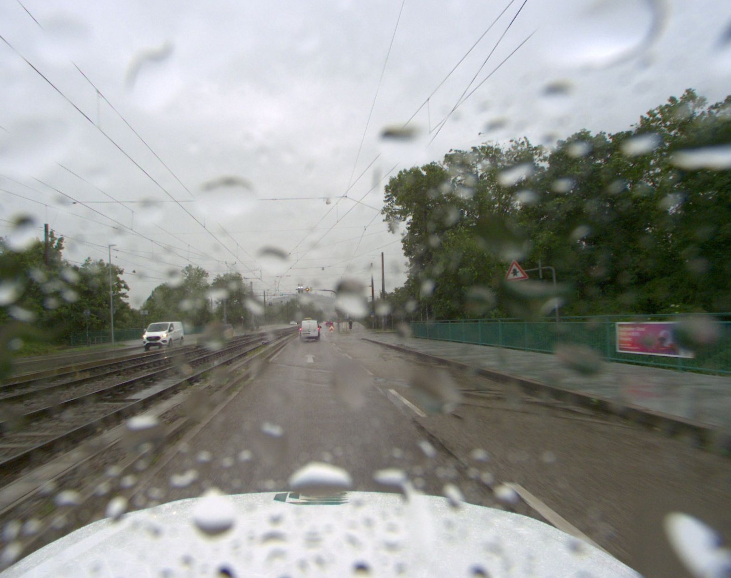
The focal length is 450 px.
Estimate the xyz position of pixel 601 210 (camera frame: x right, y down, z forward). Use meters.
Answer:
(19.56, -6.32, 41.80)

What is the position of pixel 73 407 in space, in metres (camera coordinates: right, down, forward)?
(-5.73, 2.28, 7.95)

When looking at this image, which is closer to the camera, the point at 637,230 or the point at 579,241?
the point at 637,230

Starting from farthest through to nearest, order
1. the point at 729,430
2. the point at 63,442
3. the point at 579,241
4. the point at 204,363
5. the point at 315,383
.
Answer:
the point at 579,241, the point at 204,363, the point at 315,383, the point at 729,430, the point at 63,442

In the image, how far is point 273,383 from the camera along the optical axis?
11.0 m

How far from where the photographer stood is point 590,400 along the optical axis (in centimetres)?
830

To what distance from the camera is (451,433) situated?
6.16 metres

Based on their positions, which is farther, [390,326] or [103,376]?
[390,326]

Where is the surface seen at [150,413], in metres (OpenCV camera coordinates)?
(-3.33, 1.90, 6.43)

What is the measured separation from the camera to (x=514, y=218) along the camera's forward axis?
38571 mm

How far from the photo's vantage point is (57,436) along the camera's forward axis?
5.75 metres

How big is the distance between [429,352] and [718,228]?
774 inches

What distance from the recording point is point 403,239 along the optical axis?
47.8 metres

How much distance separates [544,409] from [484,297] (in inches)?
803

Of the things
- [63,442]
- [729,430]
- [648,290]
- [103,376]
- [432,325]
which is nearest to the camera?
[63,442]

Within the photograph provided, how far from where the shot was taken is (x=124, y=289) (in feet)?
148

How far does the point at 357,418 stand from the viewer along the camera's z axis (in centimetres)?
709

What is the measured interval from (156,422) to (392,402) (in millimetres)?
4282

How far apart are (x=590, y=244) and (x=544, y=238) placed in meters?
6.86

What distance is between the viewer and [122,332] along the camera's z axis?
48.3 m

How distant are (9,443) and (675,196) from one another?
121 feet

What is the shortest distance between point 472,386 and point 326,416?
15.1 ft

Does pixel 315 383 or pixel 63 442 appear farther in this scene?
pixel 315 383
